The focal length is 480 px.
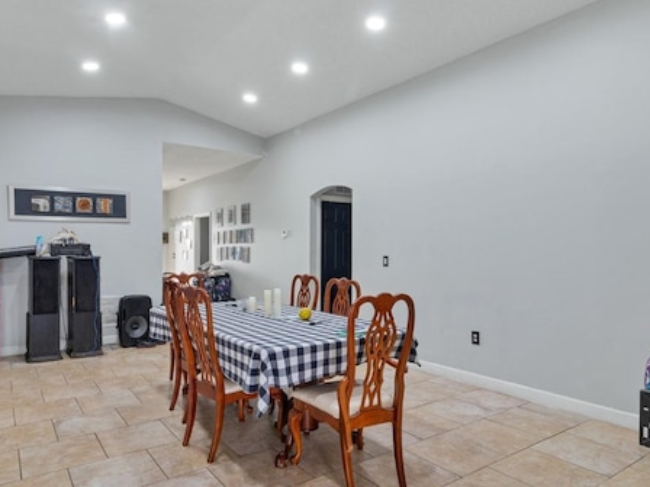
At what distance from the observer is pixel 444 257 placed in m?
4.42

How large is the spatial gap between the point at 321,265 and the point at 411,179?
1907 mm

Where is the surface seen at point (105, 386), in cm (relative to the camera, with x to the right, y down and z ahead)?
(-189, 123, 393)

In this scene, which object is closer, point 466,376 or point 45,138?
point 466,376

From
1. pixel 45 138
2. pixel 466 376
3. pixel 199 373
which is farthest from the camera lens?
pixel 45 138

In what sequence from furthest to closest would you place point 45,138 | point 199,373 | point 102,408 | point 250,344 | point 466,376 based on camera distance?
point 45,138, point 466,376, point 102,408, point 199,373, point 250,344

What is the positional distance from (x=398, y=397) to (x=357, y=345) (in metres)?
0.33

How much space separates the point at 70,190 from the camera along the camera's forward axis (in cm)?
540

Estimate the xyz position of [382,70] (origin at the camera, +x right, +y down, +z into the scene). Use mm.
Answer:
(524, -1620, 4589)

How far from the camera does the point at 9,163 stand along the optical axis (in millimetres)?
5077

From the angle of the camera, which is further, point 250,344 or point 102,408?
point 102,408

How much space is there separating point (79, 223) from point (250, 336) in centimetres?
390

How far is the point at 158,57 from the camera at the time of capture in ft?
14.9

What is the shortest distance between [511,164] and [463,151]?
1.56 feet

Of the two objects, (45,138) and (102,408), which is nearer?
(102,408)

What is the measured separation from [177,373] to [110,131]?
3.60 m

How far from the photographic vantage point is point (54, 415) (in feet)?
10.5

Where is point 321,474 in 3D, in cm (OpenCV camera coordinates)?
(-2, 121, 244)

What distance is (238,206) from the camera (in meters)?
7.65

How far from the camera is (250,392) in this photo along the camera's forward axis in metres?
2.24

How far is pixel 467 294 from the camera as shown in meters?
4.22

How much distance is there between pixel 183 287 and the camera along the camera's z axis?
259cm

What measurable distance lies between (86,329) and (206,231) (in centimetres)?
473
